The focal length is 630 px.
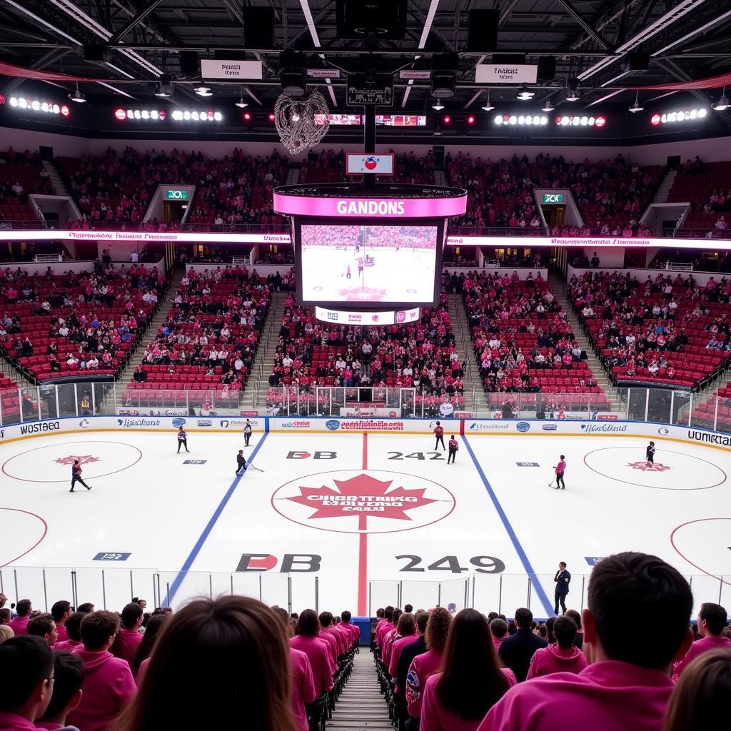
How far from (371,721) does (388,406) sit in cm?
1966

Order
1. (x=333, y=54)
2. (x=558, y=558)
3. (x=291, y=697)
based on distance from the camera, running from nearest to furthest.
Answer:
1. (x=291, y=697)
2. (x=558, y=558)
3. (x=333, y=54)

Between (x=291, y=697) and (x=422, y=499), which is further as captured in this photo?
(x=422, y=499)

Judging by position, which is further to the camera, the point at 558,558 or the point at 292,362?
the point at 292,362

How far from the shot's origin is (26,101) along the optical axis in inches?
1197

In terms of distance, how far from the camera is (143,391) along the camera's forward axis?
2681 cm

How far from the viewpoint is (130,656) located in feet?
19.9

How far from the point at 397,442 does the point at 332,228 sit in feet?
33.0

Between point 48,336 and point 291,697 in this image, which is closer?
point 291,697

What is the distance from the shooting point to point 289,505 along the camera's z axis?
18.1 m

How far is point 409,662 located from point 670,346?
28023mm

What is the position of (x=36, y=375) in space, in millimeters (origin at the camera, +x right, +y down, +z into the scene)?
(-14411, 454, 27703)

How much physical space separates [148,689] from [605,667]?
118cm

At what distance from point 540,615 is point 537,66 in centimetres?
1308

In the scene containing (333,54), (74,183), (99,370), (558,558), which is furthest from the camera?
(74,183)

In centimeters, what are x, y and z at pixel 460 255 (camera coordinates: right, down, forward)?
(589, -677, 3906)

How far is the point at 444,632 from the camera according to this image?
4750 mm

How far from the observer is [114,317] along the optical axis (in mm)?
32188

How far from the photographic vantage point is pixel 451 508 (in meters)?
18.0

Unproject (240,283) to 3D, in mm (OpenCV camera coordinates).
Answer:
(-7032, -4588, 35469)

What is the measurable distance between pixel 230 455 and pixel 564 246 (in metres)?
23.5

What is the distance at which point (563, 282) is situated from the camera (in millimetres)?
38219

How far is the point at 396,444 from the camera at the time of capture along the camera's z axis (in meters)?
24.9
